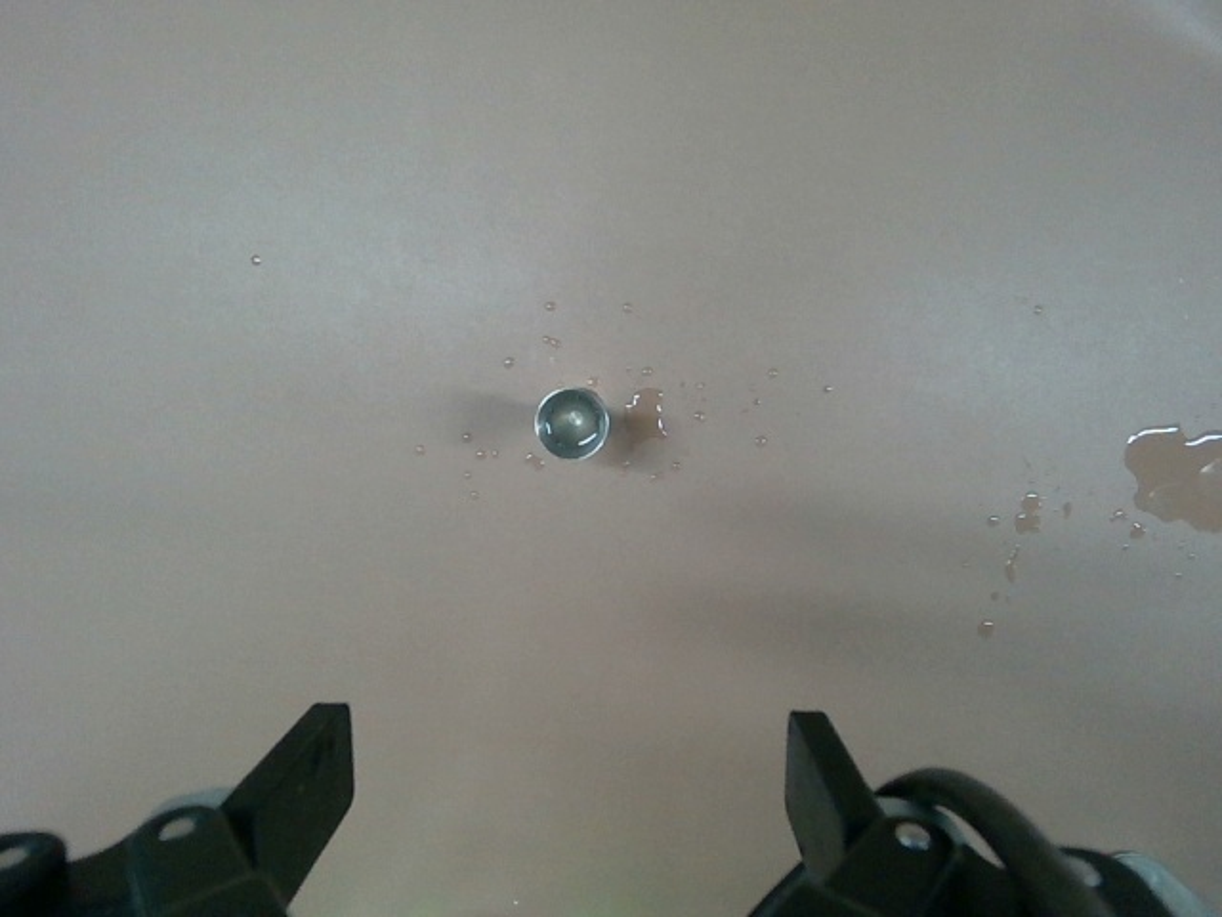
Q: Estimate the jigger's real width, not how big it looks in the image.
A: Roughly 0.049 m.
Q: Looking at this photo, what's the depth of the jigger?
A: Depth: 0.498 m.
